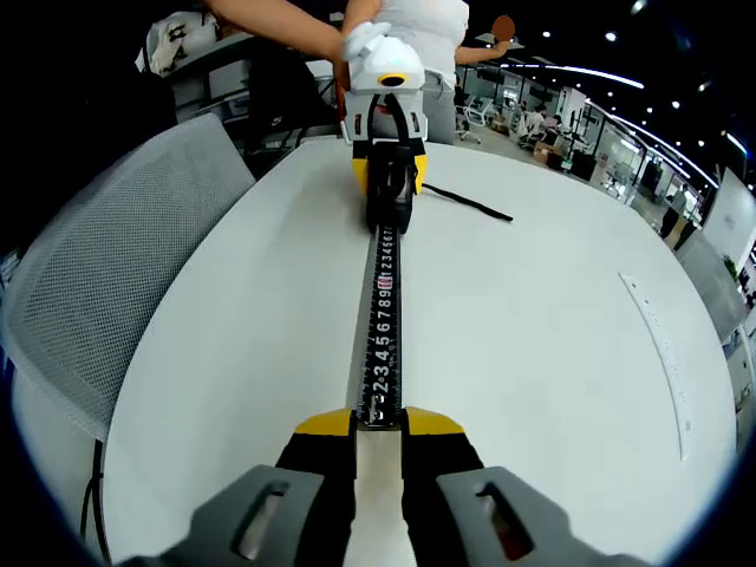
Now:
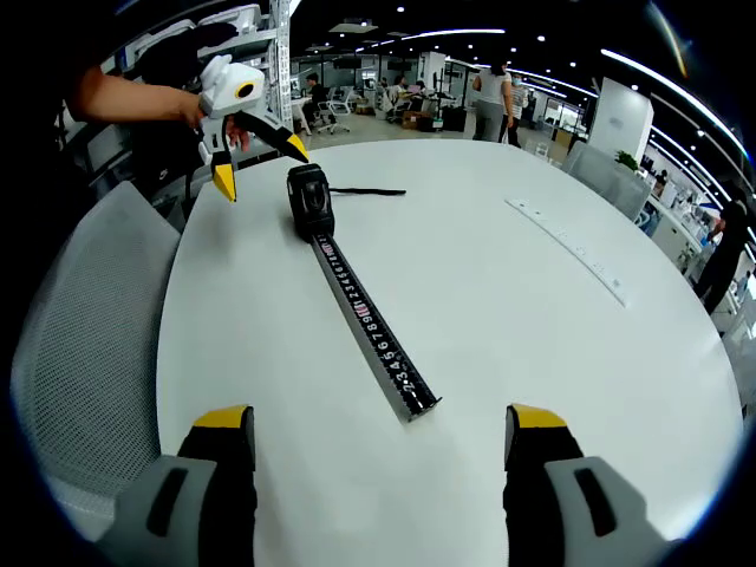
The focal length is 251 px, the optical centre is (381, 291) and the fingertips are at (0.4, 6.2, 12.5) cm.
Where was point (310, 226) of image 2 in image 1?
[378, 211]
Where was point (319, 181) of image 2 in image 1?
[404, 161]
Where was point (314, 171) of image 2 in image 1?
[402, 149]
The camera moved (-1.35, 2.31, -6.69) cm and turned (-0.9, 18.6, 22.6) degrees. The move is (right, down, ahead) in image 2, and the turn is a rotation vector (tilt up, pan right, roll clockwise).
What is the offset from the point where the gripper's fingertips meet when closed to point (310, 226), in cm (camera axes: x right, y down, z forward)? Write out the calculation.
In image 1: (378, 211)
Lens distortion: too large to triangulate
Estimated depth ≈ 28.1 cm
Right of the camera ≈ -8.4 cm
Down from the camera ≈ -7.7 cm
Offset = (right, down, depth) − fingertips = (-8.4, -7.7, 28.1) − (0.4, 6.2, 12.5) = (-8.8, -13.9, 15.6) cm
Between the fingers? no
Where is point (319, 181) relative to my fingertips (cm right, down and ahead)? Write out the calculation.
In image 1: (404, 161)
Lens distortion: too large to triangulate
Estimated depth ≈ 26.3 cm
Right of the camera ≈ -7.1 cm
Down from the camera ≈ -12.7 cm
Offset = (right, down, depth) − fingertips = (-7.1, -12.7, 26.3) − (0.4, 6.2, 12.5) = (-7.5, -18.9, 13.8) cm
Between the fingers? no
